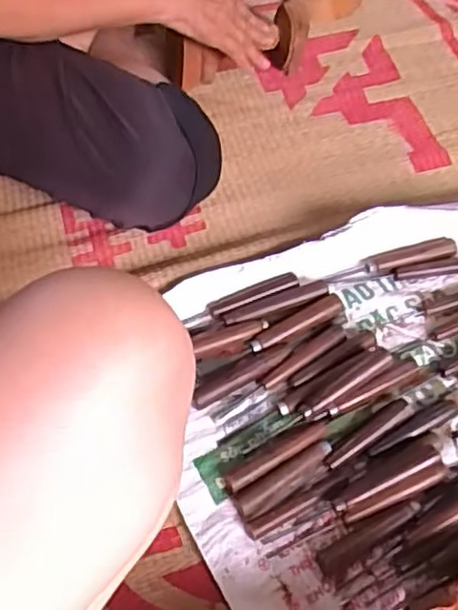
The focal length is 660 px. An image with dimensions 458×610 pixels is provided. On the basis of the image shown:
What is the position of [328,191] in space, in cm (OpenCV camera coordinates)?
(12.2, -14.0, 83.9)

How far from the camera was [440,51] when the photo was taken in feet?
3.295

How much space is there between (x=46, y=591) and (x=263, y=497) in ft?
1.081

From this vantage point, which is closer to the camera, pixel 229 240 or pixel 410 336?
pixel 410 336

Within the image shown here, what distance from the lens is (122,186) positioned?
26.57 inches

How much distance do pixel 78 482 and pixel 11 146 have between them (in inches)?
19.50

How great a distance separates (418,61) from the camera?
983mm

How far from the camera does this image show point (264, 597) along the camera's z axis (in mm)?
573

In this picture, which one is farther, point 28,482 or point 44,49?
point 44,49

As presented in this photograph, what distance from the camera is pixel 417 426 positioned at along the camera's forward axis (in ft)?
2.133

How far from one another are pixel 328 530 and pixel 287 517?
0.039 meters

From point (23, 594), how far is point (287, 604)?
0.330 meters

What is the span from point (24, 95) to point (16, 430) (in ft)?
1.628

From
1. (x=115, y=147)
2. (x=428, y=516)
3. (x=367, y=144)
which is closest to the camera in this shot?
(x=428, y=516)

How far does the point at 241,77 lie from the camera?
949mm

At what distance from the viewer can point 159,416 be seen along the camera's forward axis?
1.079ft

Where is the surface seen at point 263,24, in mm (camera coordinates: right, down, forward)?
(43, -372, 902)

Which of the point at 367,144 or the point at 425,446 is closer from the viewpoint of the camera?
the point at 425,446

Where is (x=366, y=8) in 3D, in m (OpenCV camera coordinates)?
(0.208, -0.455, 1.054)

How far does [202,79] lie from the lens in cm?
91.9

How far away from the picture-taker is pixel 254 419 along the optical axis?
664mm

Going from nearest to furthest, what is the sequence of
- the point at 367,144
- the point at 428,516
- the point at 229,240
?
the point at 428,516 < the point at 229,240 < the point at 367,144

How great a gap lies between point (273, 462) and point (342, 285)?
0.233 meters
